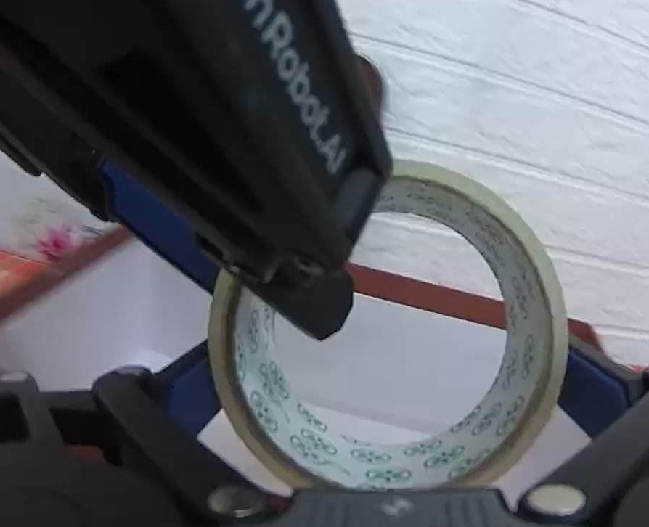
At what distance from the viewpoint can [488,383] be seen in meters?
0.311

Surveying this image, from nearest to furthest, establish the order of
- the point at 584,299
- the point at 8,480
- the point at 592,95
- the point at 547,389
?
the point at 8,480
the point at 547,389
the point at 592,95
the point at 584,299

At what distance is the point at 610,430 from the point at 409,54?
42.4 cm

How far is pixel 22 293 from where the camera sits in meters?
0.218

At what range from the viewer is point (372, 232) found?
48.9cm

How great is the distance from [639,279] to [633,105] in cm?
18.7

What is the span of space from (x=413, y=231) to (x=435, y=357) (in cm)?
19.5

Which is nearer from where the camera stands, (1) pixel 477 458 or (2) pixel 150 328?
(1) pixel 477 458

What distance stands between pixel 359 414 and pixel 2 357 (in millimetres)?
220

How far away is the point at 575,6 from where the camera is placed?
0.417 m

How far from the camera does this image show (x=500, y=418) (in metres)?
0.117

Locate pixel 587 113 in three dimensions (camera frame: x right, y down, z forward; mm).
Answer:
(245, -139, 451)

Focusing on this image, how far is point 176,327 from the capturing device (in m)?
0.352

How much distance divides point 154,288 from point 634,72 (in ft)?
1.518

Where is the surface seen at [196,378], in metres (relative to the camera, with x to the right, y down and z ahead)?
(-0.027, 0.024, 0.111)

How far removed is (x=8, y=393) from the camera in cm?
8.1

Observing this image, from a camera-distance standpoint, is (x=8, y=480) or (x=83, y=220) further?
(x=83, y=220)

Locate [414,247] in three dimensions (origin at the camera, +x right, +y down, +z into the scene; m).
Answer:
(0.083, -0.015, 0.494)

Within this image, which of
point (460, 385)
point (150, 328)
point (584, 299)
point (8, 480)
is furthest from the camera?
point (584, 299)

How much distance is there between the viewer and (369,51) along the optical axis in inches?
17.22

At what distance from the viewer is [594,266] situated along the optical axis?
1.646ft

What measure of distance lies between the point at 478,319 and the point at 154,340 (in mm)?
215
